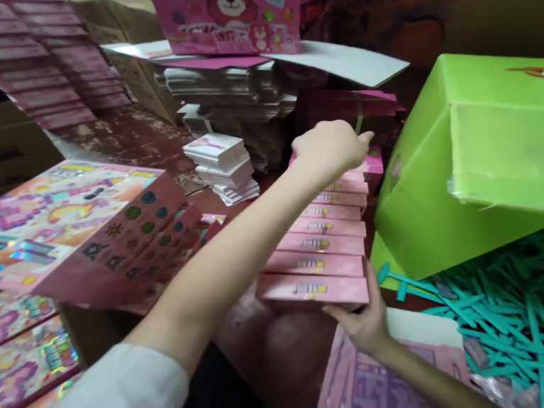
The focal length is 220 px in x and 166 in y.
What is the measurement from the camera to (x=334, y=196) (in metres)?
0.366

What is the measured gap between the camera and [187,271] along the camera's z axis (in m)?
0.215

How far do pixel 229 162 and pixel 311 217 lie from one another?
0.921ft

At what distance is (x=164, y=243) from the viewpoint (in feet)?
1.055

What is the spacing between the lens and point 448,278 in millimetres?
379

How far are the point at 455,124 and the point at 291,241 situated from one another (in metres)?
0.258

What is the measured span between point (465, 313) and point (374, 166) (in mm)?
405

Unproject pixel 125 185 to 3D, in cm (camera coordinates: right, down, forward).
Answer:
(-16.0, -2.8, 28.0)

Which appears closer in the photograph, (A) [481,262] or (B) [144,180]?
(B) [144,180]

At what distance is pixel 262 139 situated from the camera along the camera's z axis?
55.9 centimetres

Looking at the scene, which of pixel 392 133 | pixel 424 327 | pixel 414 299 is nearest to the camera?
pixel 424 327

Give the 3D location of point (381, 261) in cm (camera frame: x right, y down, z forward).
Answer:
(22.4, 15.6, 43.4)

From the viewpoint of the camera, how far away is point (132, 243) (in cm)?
28.3

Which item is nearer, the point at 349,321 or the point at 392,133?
the point at 349,321

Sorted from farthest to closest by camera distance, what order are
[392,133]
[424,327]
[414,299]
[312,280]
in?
[392,133] → [414,299] → [424,327] → [312,280]

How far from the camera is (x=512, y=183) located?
14.0cm

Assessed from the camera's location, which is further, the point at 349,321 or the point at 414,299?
the point at 414,299

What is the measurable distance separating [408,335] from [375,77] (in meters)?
0.569

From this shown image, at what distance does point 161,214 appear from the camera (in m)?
0.309

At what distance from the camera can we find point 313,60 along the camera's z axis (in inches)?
15.25

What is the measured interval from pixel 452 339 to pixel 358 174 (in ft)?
1.261

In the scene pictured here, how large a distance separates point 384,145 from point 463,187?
0.478 m

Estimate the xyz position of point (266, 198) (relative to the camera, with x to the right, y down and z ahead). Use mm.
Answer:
(-4, -6, 205)
